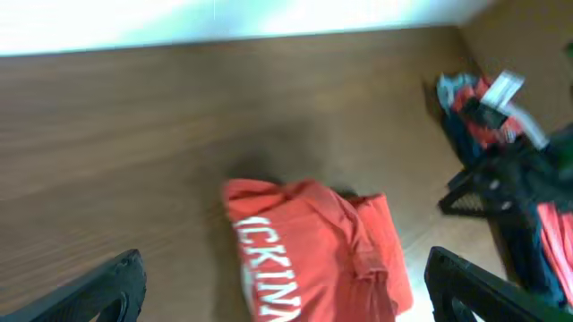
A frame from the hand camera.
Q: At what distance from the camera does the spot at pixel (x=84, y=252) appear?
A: It's roughly 28.0 centimetres from the lens.
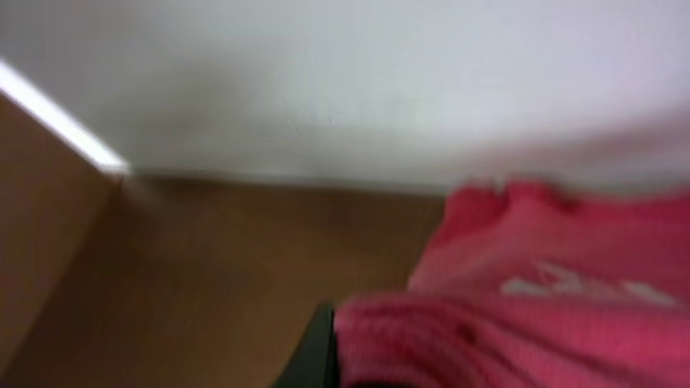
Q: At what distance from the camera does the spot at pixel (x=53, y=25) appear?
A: It's roughly 38.1 centimetres from the lens.
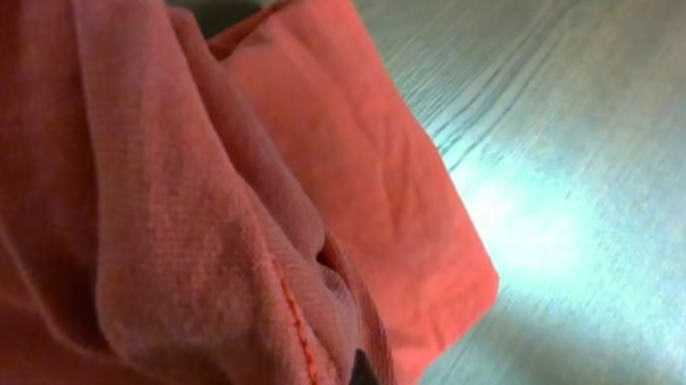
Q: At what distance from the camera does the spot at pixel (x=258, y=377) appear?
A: It's roughly 7.3 centimetres from the lens.
